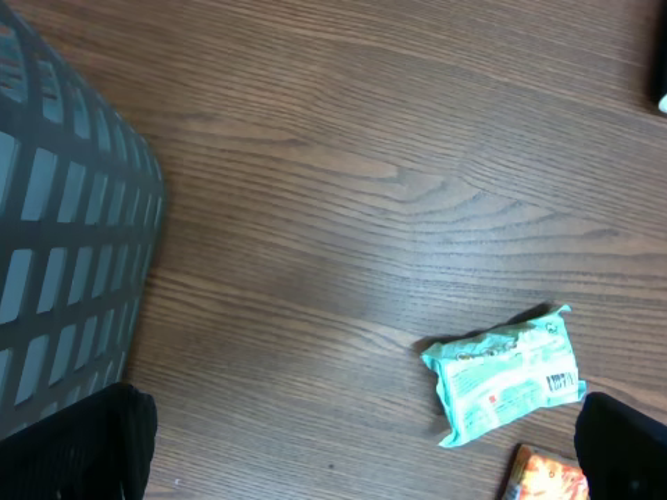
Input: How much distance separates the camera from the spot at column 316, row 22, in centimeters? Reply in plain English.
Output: Along the camera's viewing axis, the spot at column 316, row 22 is 35.1 cm out.
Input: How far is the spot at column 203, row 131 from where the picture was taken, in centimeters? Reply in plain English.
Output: The spot at column 203, row 131 appears at a camera distance of 35.0 cm.
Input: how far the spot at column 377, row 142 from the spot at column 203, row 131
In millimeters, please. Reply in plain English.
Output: The 3D distance between the spot at column 377, row 142 and the spot at column 203, row 131 comes to 133 mm.
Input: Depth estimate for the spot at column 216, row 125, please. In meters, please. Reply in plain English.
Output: Relative to the camera, the spot at column 216, row 125 sits at a depth of 0.350 m.
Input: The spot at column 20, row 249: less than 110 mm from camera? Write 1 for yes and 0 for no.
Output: 0
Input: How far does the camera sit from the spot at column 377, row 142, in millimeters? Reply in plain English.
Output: The spot at column 377, row 142 is at a depth of 351 mm.
